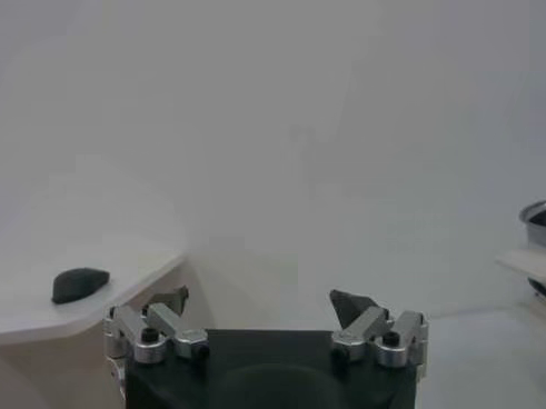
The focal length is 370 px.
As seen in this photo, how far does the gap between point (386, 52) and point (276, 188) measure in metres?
0.30

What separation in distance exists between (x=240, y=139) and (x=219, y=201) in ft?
0.42

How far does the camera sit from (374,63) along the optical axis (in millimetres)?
645

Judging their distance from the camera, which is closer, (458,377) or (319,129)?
(458,377)

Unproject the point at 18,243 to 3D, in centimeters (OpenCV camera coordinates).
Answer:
(-57.0, 8.8, 77.2)

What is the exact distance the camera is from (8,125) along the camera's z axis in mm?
726

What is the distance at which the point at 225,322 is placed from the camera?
2.477 feet

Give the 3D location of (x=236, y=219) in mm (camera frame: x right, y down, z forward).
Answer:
(-73, 29, 714)

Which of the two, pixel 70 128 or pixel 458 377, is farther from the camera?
pixel 70 128

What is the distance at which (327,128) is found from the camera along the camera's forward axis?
67.0 cm

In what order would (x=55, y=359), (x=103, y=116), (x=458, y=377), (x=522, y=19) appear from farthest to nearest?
(x=55, y=359)
(x=103, y=116)
(x=522, y=19)
(x=458, y=377)

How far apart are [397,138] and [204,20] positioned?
408 millimetres

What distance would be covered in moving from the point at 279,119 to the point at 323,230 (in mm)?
222

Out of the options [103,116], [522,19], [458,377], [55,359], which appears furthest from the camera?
[55,359]

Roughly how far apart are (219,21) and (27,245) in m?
0.63

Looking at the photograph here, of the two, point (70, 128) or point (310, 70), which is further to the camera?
point (70, 128)

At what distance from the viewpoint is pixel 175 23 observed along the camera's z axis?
2.173 ft

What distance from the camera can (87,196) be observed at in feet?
2.43

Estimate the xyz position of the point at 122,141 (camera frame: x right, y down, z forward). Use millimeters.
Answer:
(-301, -125, 711)

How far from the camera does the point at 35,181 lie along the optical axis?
2.440 feet

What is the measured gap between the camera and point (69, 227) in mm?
755

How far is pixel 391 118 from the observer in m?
0.66

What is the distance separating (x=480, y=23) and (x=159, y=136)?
1.939 feet
